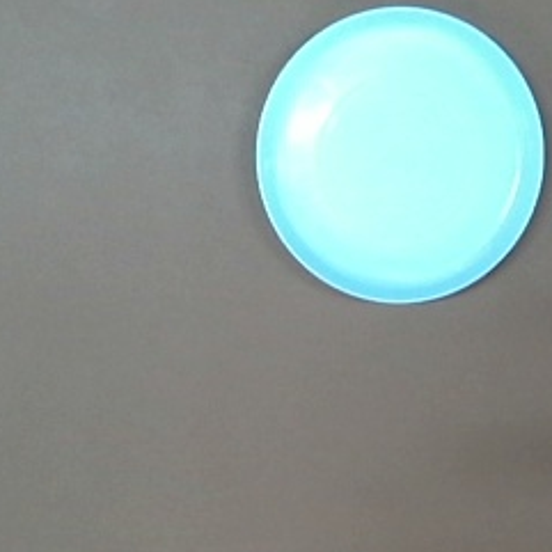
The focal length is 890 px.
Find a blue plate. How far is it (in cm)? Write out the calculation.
Location: (399, 150)
Endpoints: (400, 8), (400, 301)
Span in the image = 301 − 8 = 293 px
True span ≈ 18.4 cm
Depth = focal length × true span ÷ span in the image = 890 × 18.4 ÷ 293 = 55.9 cm
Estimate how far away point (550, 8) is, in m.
0.564
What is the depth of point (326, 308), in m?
0.612
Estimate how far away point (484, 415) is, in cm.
62.8
